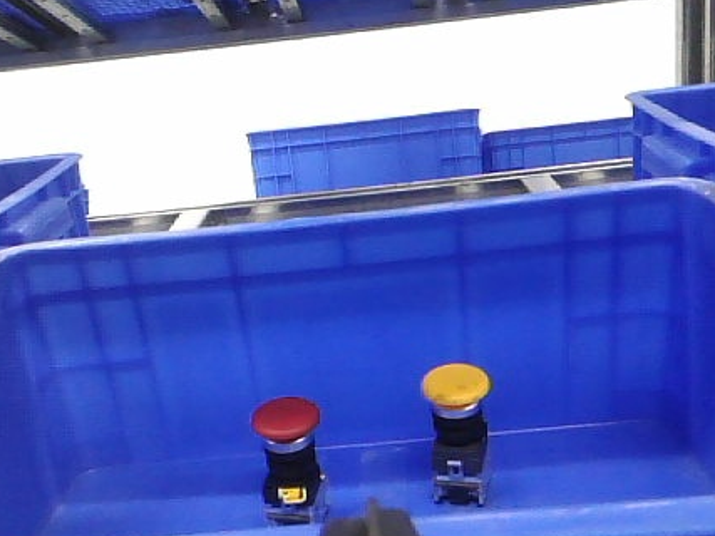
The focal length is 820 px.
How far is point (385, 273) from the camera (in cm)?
50.7
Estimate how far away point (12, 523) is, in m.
0.474
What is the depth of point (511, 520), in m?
0.214
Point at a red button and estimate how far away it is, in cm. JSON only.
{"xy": [287, 422], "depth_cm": 45.8}
